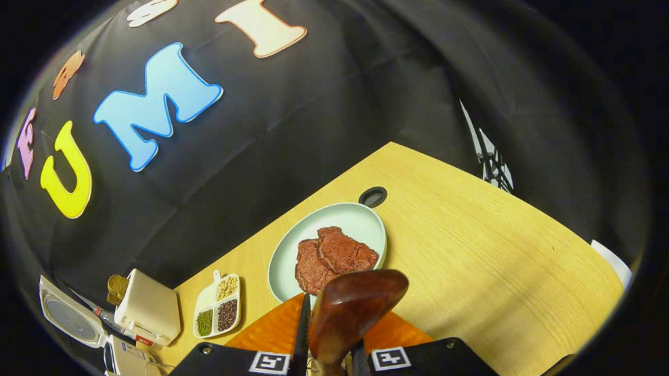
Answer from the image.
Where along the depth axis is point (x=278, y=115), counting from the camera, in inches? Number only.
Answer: 20.6
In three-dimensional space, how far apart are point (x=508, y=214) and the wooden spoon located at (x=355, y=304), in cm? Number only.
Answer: 27.7
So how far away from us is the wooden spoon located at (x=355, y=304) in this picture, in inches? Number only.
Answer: 2.3
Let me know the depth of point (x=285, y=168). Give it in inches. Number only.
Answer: 22.6
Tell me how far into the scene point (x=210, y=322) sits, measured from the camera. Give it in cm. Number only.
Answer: 29.2
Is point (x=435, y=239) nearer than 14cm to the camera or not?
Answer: No
